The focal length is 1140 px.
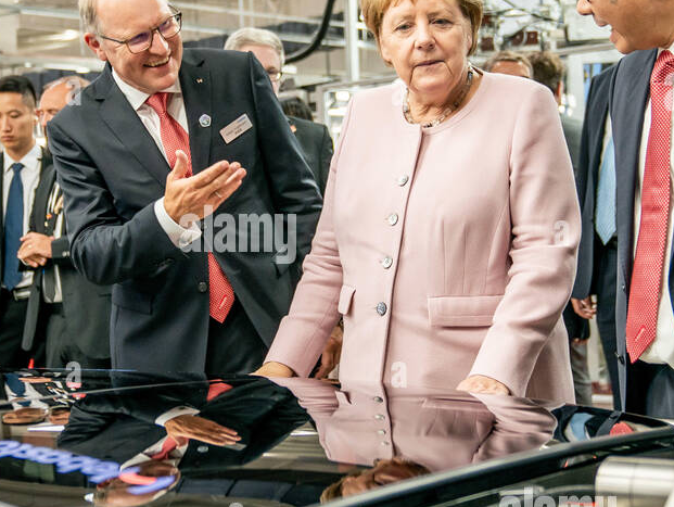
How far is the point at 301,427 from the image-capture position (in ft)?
3.74

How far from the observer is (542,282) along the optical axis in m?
1.72

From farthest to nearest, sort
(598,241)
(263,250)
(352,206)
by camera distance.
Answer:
(598,241) → (263,250) → (352,206)

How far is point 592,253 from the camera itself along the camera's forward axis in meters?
2.93

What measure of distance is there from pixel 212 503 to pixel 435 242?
1059 mm

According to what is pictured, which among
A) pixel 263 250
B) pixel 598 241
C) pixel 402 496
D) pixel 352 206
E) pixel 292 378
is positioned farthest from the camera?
pixel 598 241

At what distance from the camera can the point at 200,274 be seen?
7.16 feet

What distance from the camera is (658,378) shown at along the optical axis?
1.87 m

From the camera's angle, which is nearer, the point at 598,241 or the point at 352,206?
the point at 352,206

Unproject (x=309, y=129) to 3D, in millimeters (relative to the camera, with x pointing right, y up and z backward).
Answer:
(-101, 450, -4162)

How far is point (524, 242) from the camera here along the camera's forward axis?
1.78 m

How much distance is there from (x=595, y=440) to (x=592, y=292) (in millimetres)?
2465

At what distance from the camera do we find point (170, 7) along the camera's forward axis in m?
2.17

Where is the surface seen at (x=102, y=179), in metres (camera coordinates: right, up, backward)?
(-0.46, 0.14, -2.20)

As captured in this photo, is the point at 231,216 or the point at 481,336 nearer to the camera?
the point at 481,336

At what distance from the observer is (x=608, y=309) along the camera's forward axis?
243 centimetres

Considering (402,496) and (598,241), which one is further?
(598,241)

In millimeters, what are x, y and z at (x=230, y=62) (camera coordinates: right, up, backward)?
(-218, 390, -2322)

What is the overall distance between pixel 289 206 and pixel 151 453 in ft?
4.54

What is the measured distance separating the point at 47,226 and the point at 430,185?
2.04 meters

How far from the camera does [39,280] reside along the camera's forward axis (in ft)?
11.7

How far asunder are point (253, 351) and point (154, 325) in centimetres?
20

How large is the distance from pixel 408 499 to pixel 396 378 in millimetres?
1033
